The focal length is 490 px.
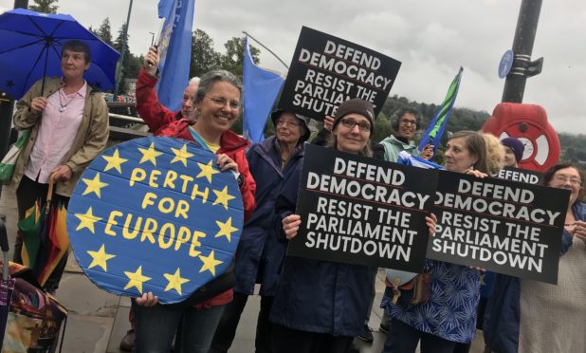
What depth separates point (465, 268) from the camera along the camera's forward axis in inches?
104

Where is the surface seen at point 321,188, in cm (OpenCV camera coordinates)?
(14, 6, 232)

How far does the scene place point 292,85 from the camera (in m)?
3.45

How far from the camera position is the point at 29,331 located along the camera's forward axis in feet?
7.25

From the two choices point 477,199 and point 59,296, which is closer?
point 477,199

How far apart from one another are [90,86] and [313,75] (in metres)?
1.60

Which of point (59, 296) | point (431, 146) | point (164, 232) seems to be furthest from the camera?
point (431, 146)

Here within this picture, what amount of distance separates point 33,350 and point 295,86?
2237 mm

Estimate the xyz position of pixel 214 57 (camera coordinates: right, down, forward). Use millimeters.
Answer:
(-7974, -12130, 49469)

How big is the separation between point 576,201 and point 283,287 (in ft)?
6.46

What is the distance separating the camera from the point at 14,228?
17.6 feet

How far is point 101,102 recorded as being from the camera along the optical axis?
3455 mm

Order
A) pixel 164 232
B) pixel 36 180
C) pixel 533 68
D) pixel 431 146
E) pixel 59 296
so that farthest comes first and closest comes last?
pixel 533 68, pixel 431 146, pixel 59 296, pixel 36 180, pixel 164 232

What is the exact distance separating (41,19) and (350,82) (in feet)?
7.34

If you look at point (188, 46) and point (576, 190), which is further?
point (188, 46)

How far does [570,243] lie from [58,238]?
3232 millimetres

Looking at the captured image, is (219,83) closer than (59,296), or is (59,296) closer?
(219,83)

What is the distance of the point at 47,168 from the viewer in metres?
3.26

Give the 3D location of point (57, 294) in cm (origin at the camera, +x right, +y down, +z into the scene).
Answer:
(-200, 100, 411)

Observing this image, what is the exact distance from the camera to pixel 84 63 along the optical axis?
3.30m

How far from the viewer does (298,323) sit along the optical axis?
2270 millimetres

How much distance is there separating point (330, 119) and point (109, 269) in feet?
6.50

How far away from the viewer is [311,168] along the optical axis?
2301 millimetres
